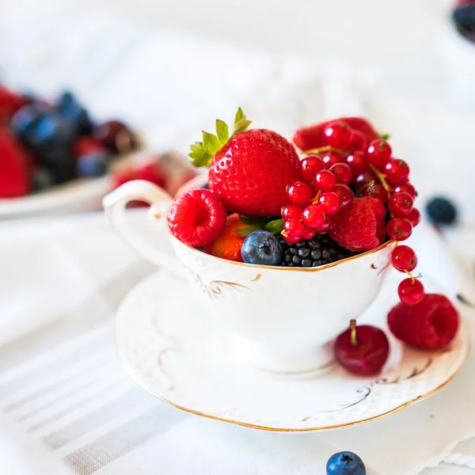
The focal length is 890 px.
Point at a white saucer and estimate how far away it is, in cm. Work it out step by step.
Location: (252, 393)
Edge pixels: (119, 345), (437, 390)
Span in the image = √((437 - 119)² + (390 - 345)²) = 321 px
Actual span ≈ 13.1 cm
Depth = focal length · actual span / span in the image = 890 · 13.1 / 321 = 36.3 cm
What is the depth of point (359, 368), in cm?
36.4
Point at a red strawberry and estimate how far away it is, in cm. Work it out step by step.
Location: (248, 167)
Edge pixels: (203, 133), (286, 199)
Span in the image = √((286 - 203)² + (199 - 133)²) = 106 px
Actual span ≈ 4.2 cm
Depth = focal length · actual span / span in the image = 890 · 4.2 / 106 = 35.3 cm
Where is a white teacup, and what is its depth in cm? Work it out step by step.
Location: (265, 292)
Edge pixels: (106, 211), (346, 328)
Span in the image = √((346 - 106)² + (328 - 211)²) = 267 px
Actual span ≈ 10.5 cm
Depth = focal length · actual span / span in the image = 890 · 10.5 / 267 = 35.0 cm
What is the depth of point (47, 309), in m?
0.42
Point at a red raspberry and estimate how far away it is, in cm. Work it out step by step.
Location: (425, 322)
Edge pixels: (389, 324), (458, 321)
Span in the image = √((458 - 389)² + (324 - 321)²) = 69 px
Actual span ≈ 2.9 cm
Depth = focal length · actual span / span in the image = 890 · 2.9 / 69 = 37.4 cm
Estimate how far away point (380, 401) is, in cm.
34.4
